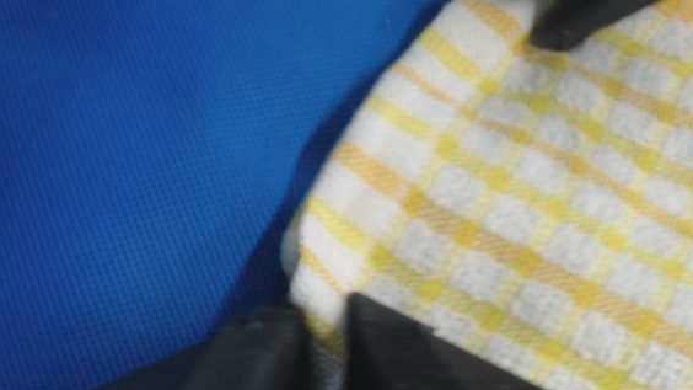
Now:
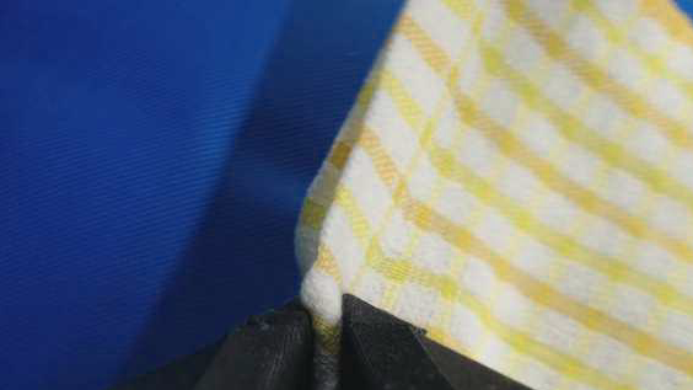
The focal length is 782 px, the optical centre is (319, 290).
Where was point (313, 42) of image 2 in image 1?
out of view
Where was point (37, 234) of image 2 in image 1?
[8, 224]
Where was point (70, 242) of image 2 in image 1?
[49, 236]
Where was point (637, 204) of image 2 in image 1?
out of view
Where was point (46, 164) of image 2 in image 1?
[22, 137]
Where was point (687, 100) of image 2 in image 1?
out of view
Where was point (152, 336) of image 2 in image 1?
moved
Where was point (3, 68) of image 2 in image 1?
out of view
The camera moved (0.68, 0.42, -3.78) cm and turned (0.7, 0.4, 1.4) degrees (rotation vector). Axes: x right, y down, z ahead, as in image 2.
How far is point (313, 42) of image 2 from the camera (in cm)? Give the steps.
Same point in image 1: out of view, so can't triangulate
Depth ≈ 20.1 cm
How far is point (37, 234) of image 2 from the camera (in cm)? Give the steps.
Same point in image 1: (8, 224)
Lens distortion: small
Corrected for the turn = (8, 224) rotated by (-0.7, -0.4, -1.4) degrees = (1, 241)
Disparity in x = 1 − 37 = -36 px
Pixels from centre = 1 − 319 = -318 px
Depth = (focal length × move right − pixels from centre × move ahead) / disparity = (782 × 0.68 − (-318) × (-3.78)) / (-36) = (531.76 − 1202.04) / (-36) = -670.28 / (-36) = 18.6 cm
